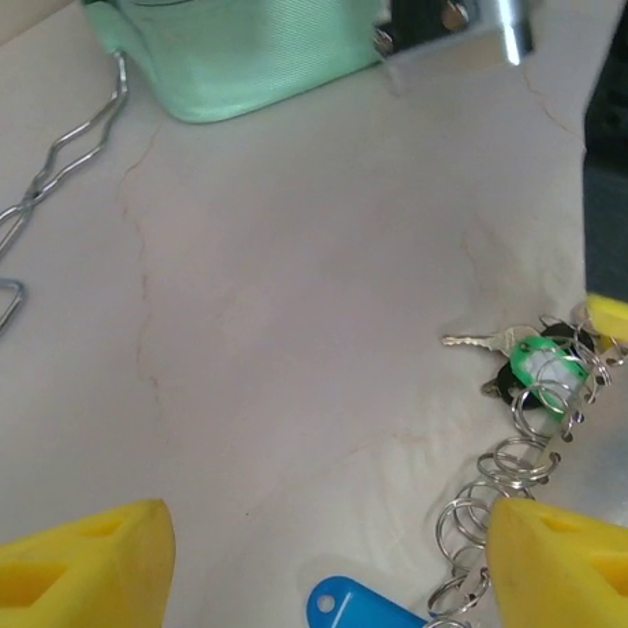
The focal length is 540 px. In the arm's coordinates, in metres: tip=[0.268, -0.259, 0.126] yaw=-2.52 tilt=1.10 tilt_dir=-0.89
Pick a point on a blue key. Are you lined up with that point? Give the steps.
Blue key: at (361, 621)
Going straight down, the gripper lands at: (363, 623)
Gap right in the image ≈ -0.001 m
Gap up in the image ≈ 0.000 m
Image right, in the arm's axes = (cos(yaw), sin(yaw)) = (cos(-2.52), sin(-2.52)) = (-0.813, -0.582)
Image up, in the arm's axes = (-sin(yaw), cos(yaw)) = (0.582, -0.813)
Move = gap right × image right + gap up × image up = -0.001 × (-0.813, -0.582) + 0.000 × (0.582, -0.813) = (0.001, 0.001) m
Target = tip + move = (0.268, -0.259) + (0.001, 0.001) = (0.269, -0.258) m
Length of the move = √(0.001² + 0.001²) = 0.001 m
Lined up (within 0.02 m)? 0.001 < 0.02, so yes
